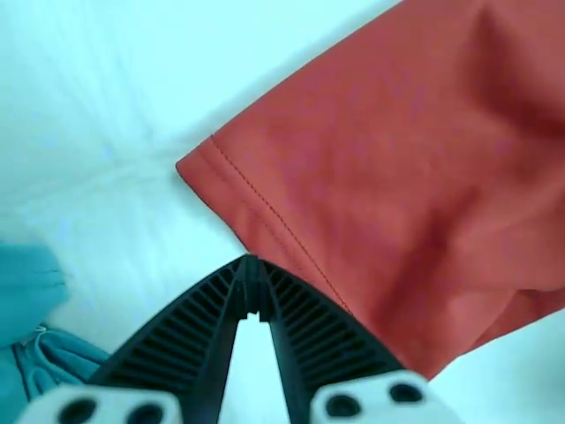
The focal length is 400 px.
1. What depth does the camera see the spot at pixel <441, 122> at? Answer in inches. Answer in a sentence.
The camera is separated from the spot at pixel <441, 122> by 6.3 in.
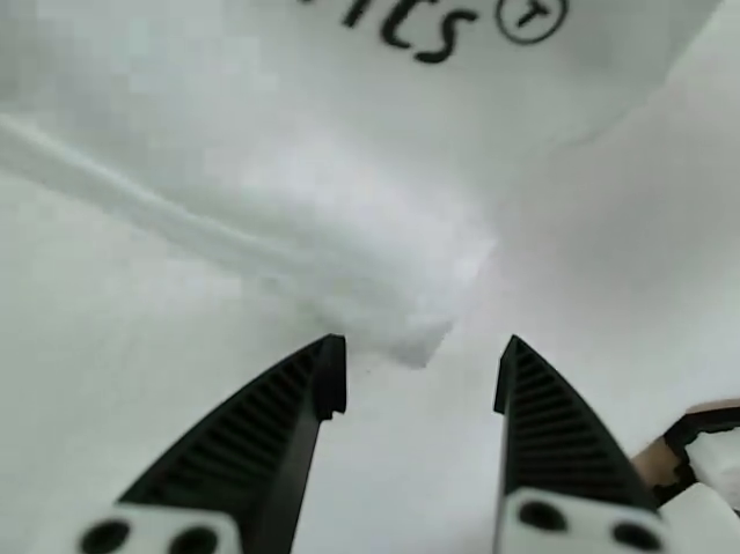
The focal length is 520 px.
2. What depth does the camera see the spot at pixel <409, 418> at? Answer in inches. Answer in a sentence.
The camera is separated from the spot at pixel <409, 418> by 7.5 in.
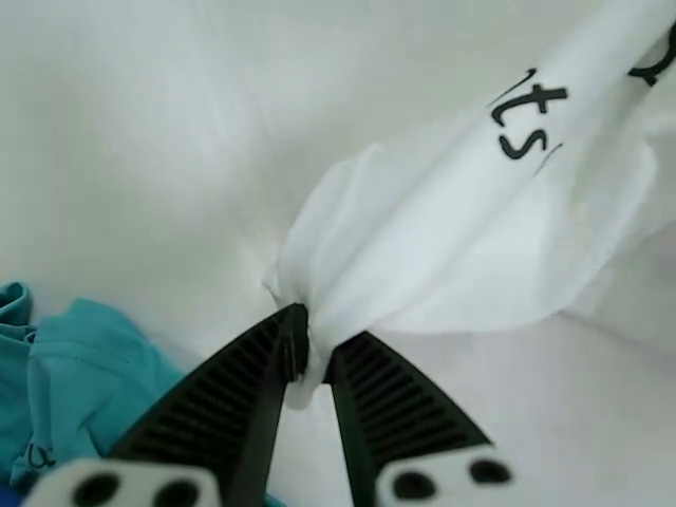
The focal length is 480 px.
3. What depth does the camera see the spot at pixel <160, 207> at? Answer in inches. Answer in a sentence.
The camera is separated from the spot at pixel <160, 207> by 8.5 in.
